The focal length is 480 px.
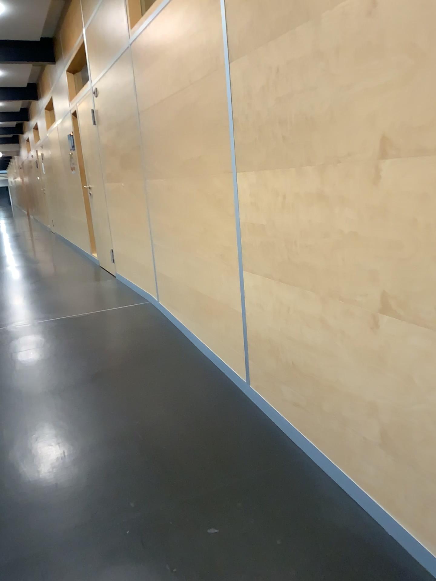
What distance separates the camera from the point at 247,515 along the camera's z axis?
1.83 metres

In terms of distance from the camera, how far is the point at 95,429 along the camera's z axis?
2428 mm

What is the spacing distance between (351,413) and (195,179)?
170 centimetres

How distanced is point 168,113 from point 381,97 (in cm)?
201

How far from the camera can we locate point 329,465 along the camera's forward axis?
204 cm

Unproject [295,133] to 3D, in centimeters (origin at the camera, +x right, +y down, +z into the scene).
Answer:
(31, -59, 190)

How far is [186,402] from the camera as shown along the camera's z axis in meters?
2.66

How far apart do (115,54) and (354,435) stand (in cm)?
376

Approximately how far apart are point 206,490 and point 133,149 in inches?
117

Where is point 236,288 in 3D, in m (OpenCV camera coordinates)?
(0.11, 0.02, 2.64)

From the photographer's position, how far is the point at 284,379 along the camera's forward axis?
231 centimetres

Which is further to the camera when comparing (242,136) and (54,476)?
(242,136)

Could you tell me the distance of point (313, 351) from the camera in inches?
80.0

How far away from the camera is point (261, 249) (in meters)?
2.32

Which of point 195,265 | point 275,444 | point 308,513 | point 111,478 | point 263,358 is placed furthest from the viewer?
point 195,265

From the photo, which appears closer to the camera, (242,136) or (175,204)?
(242,136)

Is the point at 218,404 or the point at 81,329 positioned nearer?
the point at 218,404

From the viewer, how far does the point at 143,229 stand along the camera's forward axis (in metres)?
4.23

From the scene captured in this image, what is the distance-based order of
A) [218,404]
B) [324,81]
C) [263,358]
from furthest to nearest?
[218,404] → [263,358] → [324,81]

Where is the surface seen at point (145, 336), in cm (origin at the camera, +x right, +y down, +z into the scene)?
(-53, 39, 359)

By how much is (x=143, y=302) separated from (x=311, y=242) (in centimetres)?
278

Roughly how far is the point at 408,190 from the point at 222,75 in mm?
1365

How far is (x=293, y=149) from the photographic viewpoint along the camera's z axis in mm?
1937
